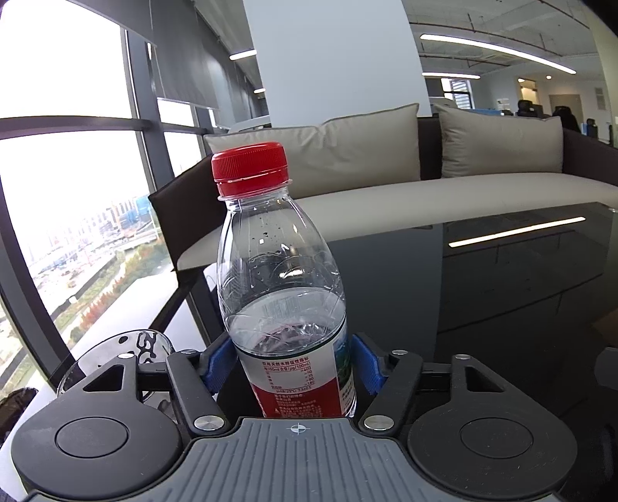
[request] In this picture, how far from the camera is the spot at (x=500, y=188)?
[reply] Approx. 0.849m
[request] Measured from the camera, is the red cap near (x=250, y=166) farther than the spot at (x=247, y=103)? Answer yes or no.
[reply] No
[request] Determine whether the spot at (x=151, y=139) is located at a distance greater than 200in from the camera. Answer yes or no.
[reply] No
